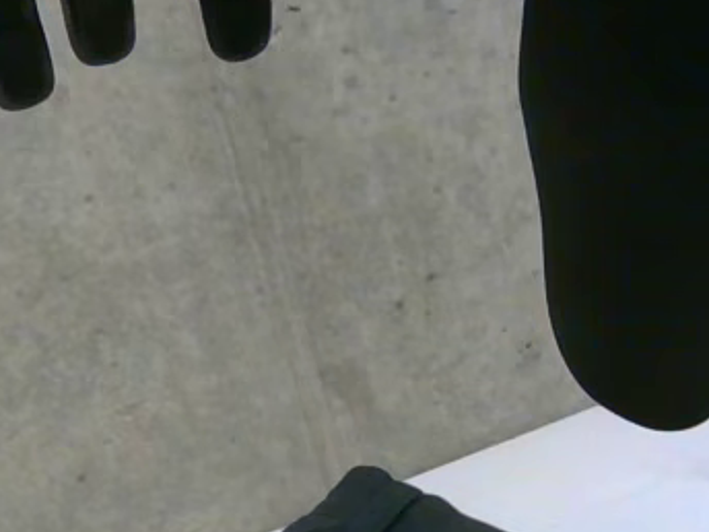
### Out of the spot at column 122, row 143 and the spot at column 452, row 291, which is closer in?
Of the spot at column 122, row 143 and the spot at column 452, row 291, nearest the camera position is the spot at column 122, row 143.

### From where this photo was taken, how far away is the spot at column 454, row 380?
The estimated depth of the spot at column 454, row 380 from the camera is 75.6 centimeters.

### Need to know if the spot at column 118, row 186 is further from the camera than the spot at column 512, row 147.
nope

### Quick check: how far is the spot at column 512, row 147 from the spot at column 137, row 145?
Going straight from the spot at column 512, row 147 to the spot at column 137, row 145 covers 34.3 centimeters.

